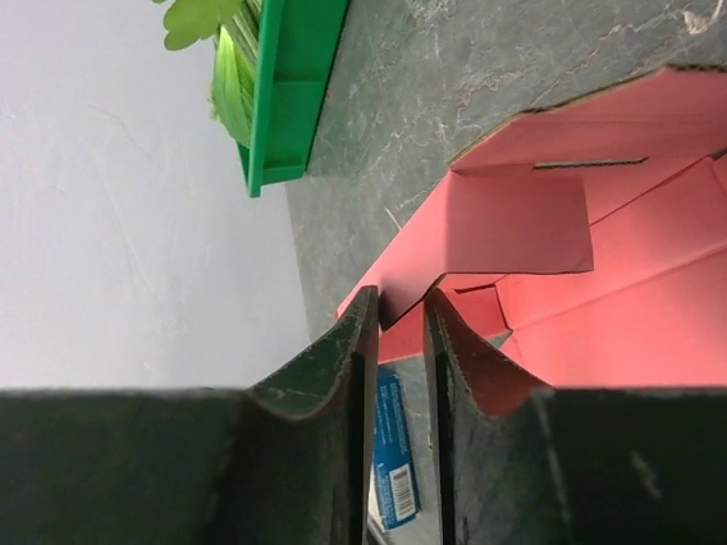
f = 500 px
Is the green tray @ 305,4 situated to the left of the gripper? Answer yes or no.
yes

Gripper needs to line up with the paper box @ 621,260. Right or left?
right

If the paper box @ 621,260 stays put, does the green tray @ 305,4 need a nudge closer to the camera or farther from the camera to meet it?
closer

